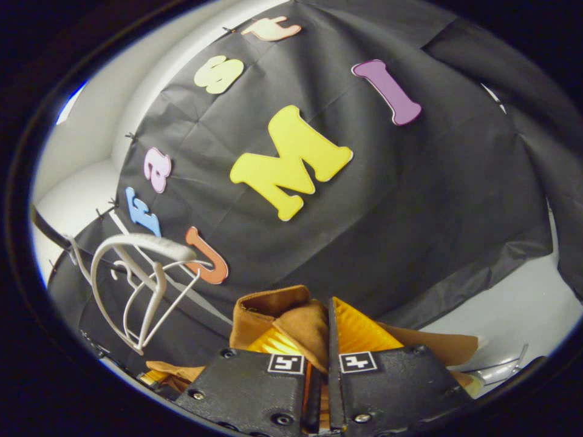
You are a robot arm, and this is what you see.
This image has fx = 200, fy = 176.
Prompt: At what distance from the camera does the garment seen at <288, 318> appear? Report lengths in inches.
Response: Estimated at 4.1 in.

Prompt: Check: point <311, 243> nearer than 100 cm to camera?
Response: yep

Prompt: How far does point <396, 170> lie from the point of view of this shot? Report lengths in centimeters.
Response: Roughly 54.8 cm from the viewpoint.

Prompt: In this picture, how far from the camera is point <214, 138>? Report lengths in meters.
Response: It's about 0.662 m away.

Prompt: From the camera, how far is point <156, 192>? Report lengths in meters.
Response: About 0.819 m.

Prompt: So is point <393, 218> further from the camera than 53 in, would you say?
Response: nope

